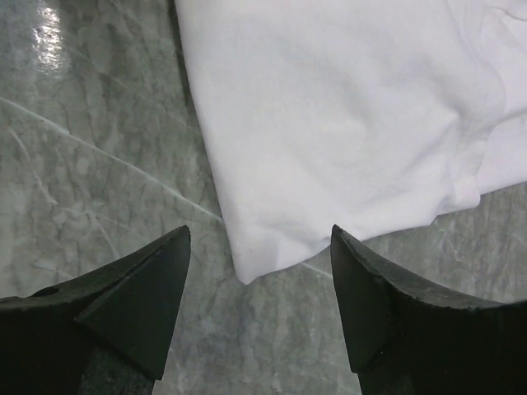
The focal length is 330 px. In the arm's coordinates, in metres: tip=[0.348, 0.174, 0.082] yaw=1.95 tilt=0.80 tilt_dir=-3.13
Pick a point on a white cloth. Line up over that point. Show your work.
White cloth: pixel (350, 114)
Going straight down, the gripper lands at: (233, 215)
Gap right in the image: about 0.075 m
Gap up in the image: about 0.062 m
Image right, in the arm's axes = (cos(yaw), sin(yaw)) = (cos(1.95), sin(1.95)) = (-0.370, 0.929)
Image up, in the arm's axes = (-sin(yaw), cos(yaw)) = (-0.929, -0.370)
Move = gap right * image right + gap up * image up = 0.075 * (-0.370, 0.929) + 0.062 * (-0.929, -0.370) = (-0.085, 0.047) m
Goal = tip + move = (0.348, 0.174) + (-0.085, 0.047) = (0.263, 0.221) m
Distance to move = sqrt((-0.085)^2 + 0.047^2) = 0.097 m
Already lined up (within 0.02 m)? 0.097 >= 0.02, so no
